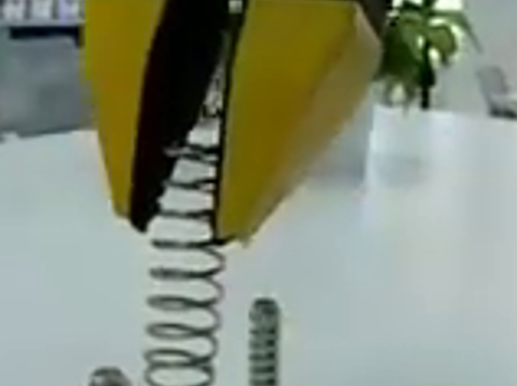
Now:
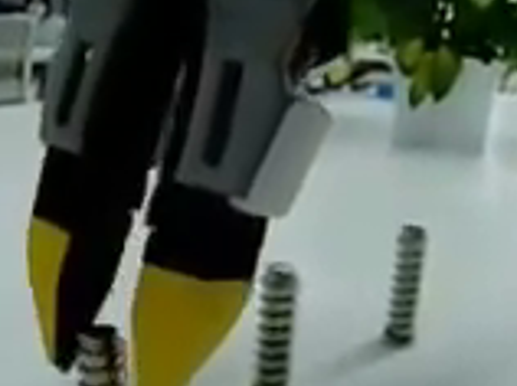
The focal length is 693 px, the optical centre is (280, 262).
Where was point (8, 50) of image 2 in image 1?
out of view
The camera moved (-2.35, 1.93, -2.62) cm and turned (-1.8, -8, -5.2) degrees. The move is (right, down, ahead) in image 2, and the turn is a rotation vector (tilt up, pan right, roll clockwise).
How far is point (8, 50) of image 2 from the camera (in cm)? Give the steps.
Match in image 1: out of view, so can't triangulate
Estimated depth ~ 284.5 cm
